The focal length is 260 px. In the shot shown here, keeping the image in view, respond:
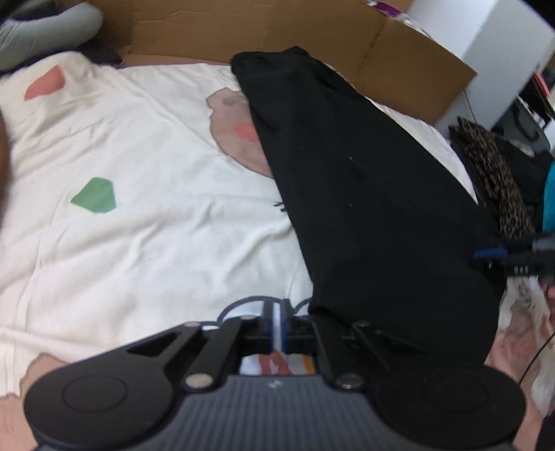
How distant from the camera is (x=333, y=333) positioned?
85 millimetres

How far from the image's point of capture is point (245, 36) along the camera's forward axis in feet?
1.298

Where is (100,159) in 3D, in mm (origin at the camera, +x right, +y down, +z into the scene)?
(-174, -83, 201)

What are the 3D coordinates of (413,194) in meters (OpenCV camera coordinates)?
(0.176, -0.062, 0.288)

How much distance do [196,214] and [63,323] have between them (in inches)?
5.40

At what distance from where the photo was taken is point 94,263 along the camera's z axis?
0.505 feet

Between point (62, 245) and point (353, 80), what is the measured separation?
0.580 m

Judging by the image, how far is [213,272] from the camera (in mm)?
183

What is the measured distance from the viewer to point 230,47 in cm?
41.4

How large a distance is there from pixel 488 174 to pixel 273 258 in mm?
478

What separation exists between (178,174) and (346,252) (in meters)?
0.164

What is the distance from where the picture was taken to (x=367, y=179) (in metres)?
0.263

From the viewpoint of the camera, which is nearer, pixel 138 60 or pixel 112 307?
pixel 112 307

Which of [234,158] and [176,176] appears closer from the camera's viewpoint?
[176,176]

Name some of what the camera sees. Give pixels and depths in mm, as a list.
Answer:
- white printed bed sheet (138,243): 175 mm
- black garment (364,207): 241 mm

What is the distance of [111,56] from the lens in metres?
0.315

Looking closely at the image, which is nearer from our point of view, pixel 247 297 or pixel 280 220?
pixel 247 297

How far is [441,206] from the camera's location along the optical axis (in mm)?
298
